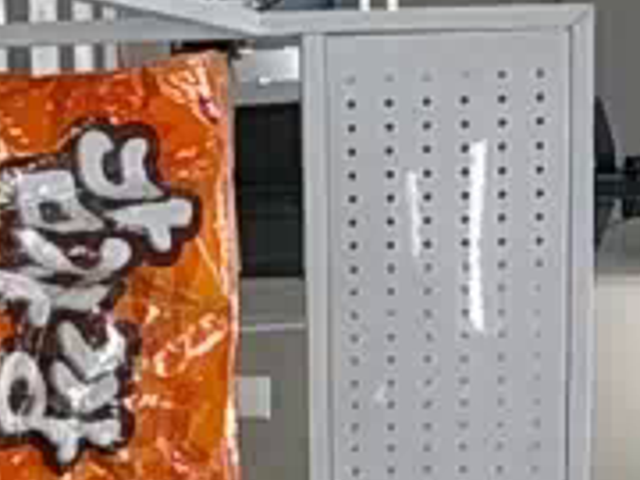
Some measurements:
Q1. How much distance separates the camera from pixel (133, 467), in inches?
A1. Maybe 10.1 in.

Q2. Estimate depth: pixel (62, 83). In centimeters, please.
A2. I'd say 24.8 cm.

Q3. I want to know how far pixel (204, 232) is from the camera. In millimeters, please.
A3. Pixel (204, 232) sits about 260 mm away.

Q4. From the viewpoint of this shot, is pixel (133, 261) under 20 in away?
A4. Yes.

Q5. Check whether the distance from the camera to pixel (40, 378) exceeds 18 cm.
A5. Yes.

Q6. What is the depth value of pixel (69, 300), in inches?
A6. Maybe 9.6 in.

